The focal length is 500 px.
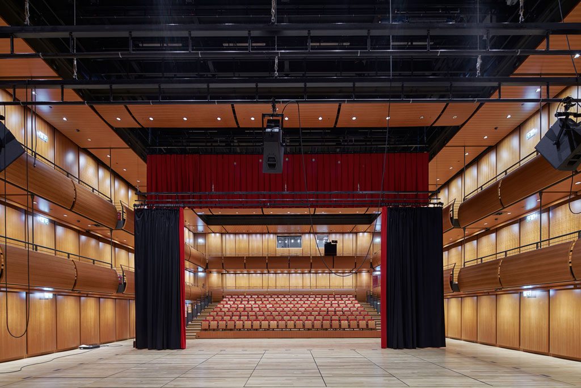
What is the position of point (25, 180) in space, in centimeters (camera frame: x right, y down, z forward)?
(-571, -29, 1067)

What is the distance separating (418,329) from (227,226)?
1204 cm

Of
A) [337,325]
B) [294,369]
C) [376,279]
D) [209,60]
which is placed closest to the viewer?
[294,369]

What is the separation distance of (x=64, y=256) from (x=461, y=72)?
494 inches

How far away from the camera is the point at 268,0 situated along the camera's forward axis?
971cm

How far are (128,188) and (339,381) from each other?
14670 mm

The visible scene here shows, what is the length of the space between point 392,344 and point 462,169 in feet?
25.5

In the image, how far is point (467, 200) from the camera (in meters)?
15.2

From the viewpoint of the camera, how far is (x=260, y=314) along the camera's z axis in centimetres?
2022

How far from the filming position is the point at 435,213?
44.9 ft

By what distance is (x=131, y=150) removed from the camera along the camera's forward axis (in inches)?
587

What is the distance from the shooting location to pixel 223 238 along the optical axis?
1062 inches

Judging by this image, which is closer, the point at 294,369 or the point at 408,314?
the point at 294,369

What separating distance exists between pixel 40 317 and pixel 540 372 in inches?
469

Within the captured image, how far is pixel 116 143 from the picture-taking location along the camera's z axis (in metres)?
14.3

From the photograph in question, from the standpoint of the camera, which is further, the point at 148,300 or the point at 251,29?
the point at 148,300

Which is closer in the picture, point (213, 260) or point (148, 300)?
point (148, 300)

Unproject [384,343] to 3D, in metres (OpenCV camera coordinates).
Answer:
(2.50, 3.97, 13.19)

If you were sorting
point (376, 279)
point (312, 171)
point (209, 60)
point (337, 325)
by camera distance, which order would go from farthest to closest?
1. point (376, 279)
2. point (337, 325)
3. point (312, 171)
4. point (209, 60)

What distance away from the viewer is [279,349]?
13.7m

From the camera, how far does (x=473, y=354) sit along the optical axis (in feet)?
40.7

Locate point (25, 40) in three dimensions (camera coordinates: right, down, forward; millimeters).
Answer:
(-4487, -2597, 8406)

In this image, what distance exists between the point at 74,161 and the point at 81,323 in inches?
203
